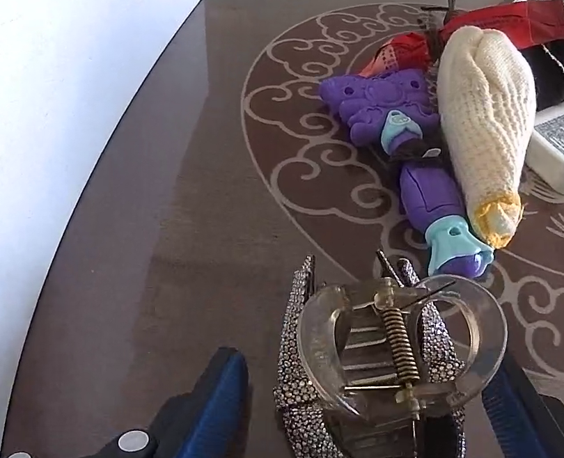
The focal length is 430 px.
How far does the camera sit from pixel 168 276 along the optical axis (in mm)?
153

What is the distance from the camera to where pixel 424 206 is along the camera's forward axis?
14.9 centimetres

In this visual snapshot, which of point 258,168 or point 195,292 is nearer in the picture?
point 195,292

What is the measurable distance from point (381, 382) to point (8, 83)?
0.141 m

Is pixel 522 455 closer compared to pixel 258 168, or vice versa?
pixel 522 455

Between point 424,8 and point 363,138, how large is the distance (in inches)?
7.77

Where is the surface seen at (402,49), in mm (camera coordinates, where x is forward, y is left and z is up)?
(209, -61, 97)

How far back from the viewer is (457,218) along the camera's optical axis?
145 mm

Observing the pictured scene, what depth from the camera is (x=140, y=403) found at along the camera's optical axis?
124mm

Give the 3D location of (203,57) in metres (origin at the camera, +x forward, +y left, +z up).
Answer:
(0.247, 0.051, 0.105)

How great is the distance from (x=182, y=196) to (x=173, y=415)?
0.107 m

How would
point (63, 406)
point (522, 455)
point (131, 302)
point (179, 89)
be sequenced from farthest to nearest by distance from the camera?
point (179, 89), point (131, 302), point (63, 406), point (522, 455)

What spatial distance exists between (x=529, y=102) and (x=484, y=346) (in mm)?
117

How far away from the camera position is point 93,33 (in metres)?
0.162

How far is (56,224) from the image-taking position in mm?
158

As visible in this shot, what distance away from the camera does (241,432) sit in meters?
0.119

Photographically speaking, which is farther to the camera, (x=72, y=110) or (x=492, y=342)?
(x=72, y=110)

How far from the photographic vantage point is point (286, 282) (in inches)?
5.96

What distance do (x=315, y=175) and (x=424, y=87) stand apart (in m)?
0.073

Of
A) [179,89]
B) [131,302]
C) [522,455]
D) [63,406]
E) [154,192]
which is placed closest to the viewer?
[522,455]

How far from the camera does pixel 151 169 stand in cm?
18.7

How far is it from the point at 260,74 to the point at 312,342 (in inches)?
7.10

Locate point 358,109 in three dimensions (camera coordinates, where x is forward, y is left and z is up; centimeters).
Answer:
(19.0, -3.4, 5.5)
